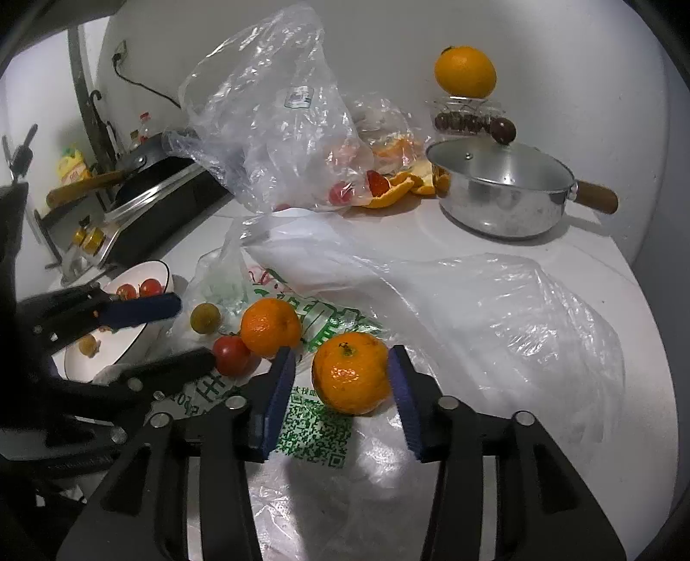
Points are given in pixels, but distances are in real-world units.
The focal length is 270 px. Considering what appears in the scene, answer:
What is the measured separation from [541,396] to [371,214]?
24.9 cm

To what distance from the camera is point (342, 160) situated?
10.67 inches

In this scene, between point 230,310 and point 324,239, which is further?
point 230,310

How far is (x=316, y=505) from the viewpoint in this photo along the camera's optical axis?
10.0 centimetres

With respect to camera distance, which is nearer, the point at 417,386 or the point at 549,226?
the point at 417,386

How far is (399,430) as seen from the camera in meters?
0.125

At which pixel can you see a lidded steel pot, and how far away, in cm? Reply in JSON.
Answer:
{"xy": [500, 190], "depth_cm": 18.6}

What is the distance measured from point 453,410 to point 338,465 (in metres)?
0.080

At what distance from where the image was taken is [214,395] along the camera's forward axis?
0.159 m

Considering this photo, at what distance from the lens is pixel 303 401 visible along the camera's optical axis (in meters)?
0.148

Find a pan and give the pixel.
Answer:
(147,186)

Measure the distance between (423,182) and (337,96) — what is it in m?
0.147

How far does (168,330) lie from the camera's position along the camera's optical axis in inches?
7.84

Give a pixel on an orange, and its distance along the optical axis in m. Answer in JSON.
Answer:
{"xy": [466, 71], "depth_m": 0.252}

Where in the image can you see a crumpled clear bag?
(276,117)

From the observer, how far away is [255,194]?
1.109ft

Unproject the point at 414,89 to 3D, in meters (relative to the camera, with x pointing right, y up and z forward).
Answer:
(0.141, 0.369, 0.397)

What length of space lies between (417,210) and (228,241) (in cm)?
21.1

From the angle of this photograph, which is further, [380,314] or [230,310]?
[230,310]

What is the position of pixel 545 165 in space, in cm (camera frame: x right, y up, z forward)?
(21.0, 11.9, 19.2)

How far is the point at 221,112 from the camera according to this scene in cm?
24.1
